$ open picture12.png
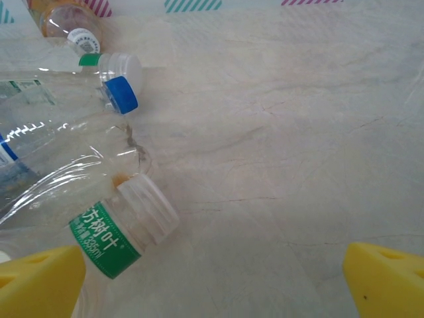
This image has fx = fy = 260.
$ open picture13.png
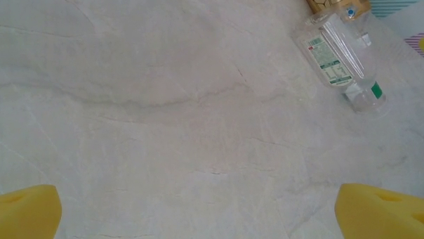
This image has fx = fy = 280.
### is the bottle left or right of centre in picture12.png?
left

